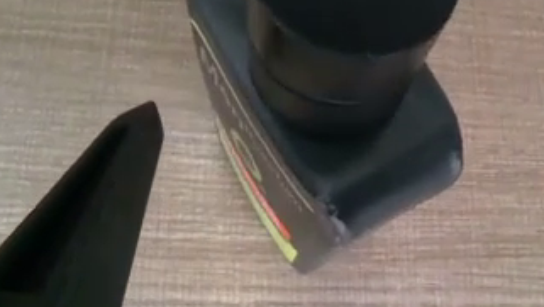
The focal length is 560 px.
Input: In three-dimensional space, how far apart are the point at x=21, y=102 and the point at x=312, y=301 (m)? A rough figure will do.
Output: 0.13 metres or so.
Input: In three-dimensional space, how far apart are the point at x=109, y=41 and the point at x=292, y=289 (m)? A rough figure will do.
Output: 0.12 metres or so.
Input: In three-dimensional space, how far apart are the point at x=87, y=194 and the point at x=487, y=63 (m)? A rough figure will do.
Output: 0.19 metres or so.
Input: Depth of the point at x=109, y=41 from the viewer (m)? A rough figure will do.
Output: About 0.22 metres from the camera.
